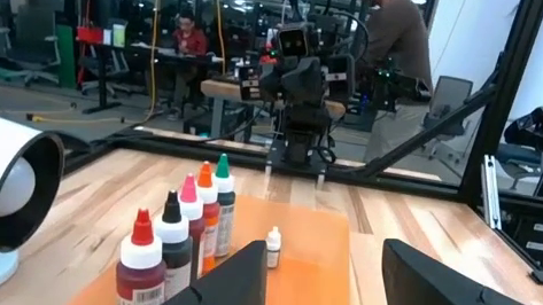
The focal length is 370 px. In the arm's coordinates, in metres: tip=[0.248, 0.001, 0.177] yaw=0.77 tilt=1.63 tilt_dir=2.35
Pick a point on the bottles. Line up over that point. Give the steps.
Bottles: pixel (171, 245)
Going straight down, the gripper lands: below the picture
Error right in the picture ≈ -0.096 m
Error up in the picture ≈ 0.177 m
Picture right, in the arm's axes = (cos(yaw), sin(yaw)) = (cos(0.77), sin(0.77)) = (0.718, 0.696)
Picture up, in the arm's axes = (-sin(yaw), cos(yaw)) = (-0.696, 0.718)
Move = error right × picture right + error up × picture up = -0.096 × (0.718, 0.696) + 0.177 × (-0.696, 0.718) = (-0.192, 0.060) m
Goal = tip + move = (0.248, 0.001) + (-0.192, 0.060) = (0.056, 0.061) m
Length of the move = √((-0.192)² + 0.060²) = 0.201 m
Lined up already (within 0.02 m)? 0.201 ≥ 0.02, so no
